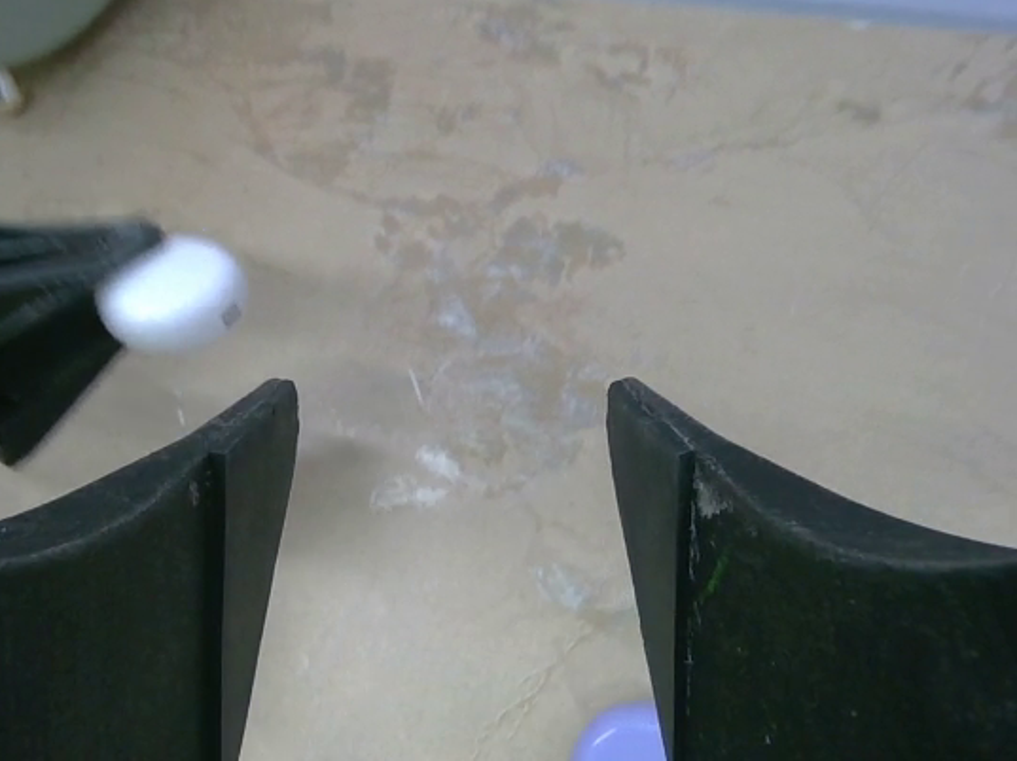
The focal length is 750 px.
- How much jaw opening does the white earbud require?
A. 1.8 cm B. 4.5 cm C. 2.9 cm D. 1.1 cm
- B
